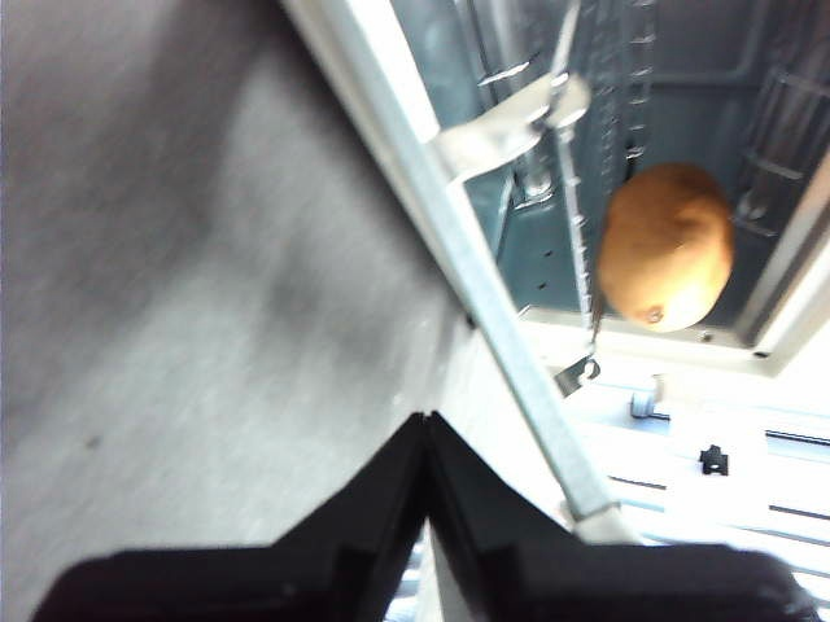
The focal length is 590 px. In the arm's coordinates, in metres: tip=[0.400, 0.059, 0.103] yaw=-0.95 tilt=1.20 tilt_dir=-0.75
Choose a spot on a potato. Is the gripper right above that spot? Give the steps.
Potato: at (664, 248)
Going straight down, the gripper lands at: (88, 401)
Error right in the picture: about 0.171 m
Error up in the picture: about 0.033 m
Picture right, in the arm's axes = (cos(yaw), sin(yaw)) = (cos(-0.95), sin(-0.95)) = (0.582, -0.813)
Picture up, in the arm's axes = (-sin(yaw), cos(yaw)) = (0.813, 0.582)
Move = error right * picture right + error up * picture up = 0.171 * (0.582, -0.813) + 0.033 * (0.813, 0.582) = (0.126, -0.120) m
Goal = tip + move = (0.400, 0.059) + (0.126, -0.120) = (0.526, -0.061) m
Distance to move = sqrt(0.126^2 + (-0.120)^2) = 0.174 m
Lined up (within 0.02 m)? 0.174 >= 0.02, so no
